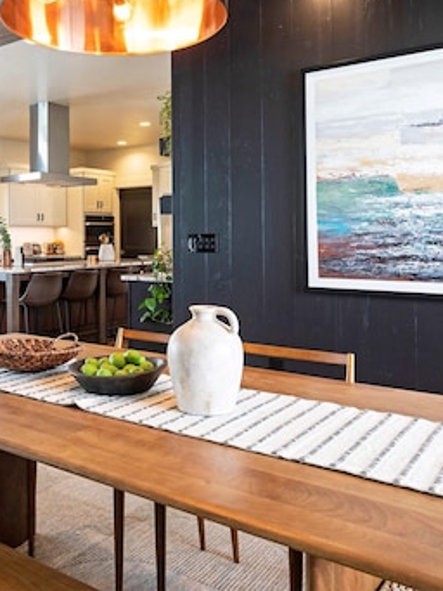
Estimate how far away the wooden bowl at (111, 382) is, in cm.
172.9
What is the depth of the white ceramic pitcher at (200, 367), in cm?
153.7
